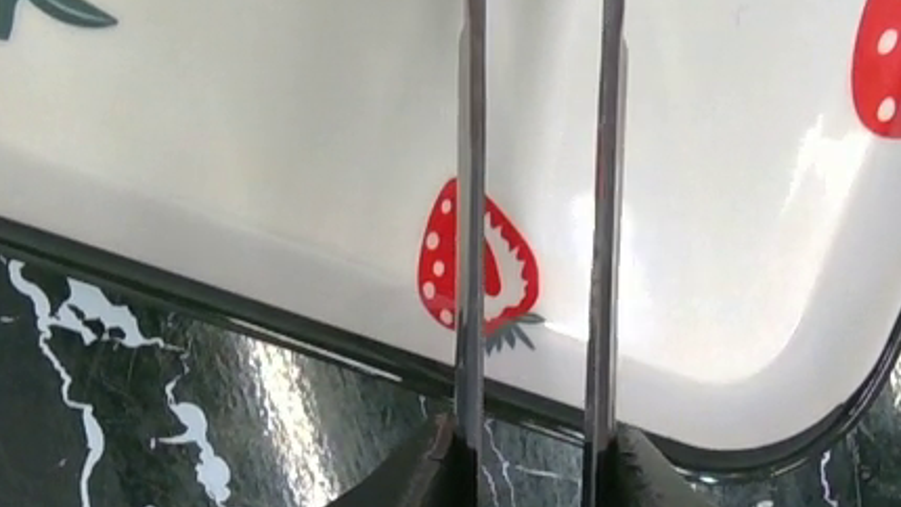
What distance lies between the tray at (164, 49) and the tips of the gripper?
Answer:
The distance separating the tray from the fingertips is 12.8 cm.
